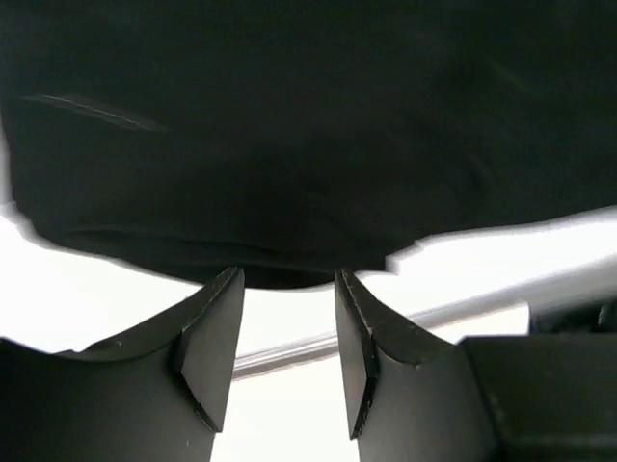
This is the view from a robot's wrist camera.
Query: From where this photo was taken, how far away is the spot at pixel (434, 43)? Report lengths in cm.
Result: approximately 25 centimetres
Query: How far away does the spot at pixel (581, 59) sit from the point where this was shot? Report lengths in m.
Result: approximately 0.28 metres
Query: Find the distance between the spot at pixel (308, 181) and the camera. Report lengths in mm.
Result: approximately 295 millimetres
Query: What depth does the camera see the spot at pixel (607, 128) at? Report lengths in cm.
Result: approximately 30 centimetres
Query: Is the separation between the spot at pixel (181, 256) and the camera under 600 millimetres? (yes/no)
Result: yes
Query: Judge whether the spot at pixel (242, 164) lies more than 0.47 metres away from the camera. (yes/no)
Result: no
